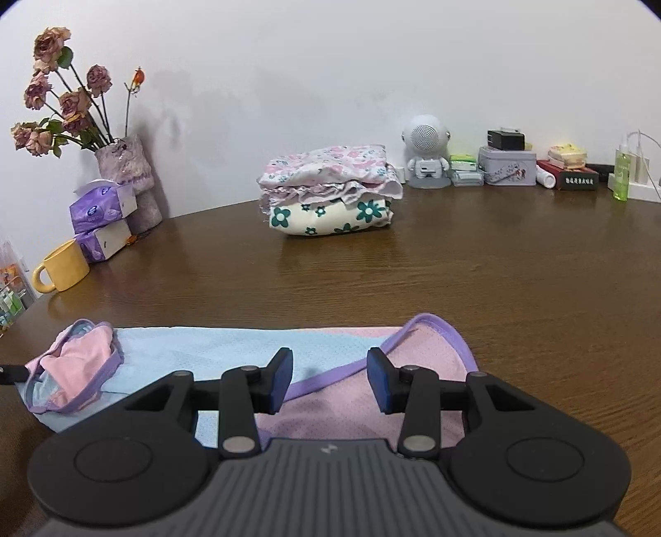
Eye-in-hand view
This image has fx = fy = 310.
What is the Euclidean distance between the spot at pixel (95, 351) and the table at (496, 269)?
Options: 18.2 cm | 37.0 cm | 8.9 cm

37.0 cm

Find the distance between the table at (496, 269) and the camera.
Options: 88.5 cm | 39.2 cm | 26.1 cm | 58.9 cm

26.1 cm

How far off is the spot at pixel (547, 410) from whoever took this picture?
Options: 6.1 cm | 11.4 cm | 3.3 cm | 1.8 cm

6.1 cm

how far the spot at pixel (512, 65) from the spot at pixel (496, 489)
Options: 70.0 cm | 32.8 cm | 47.9 cm | 22.4 cm

70.0 cm

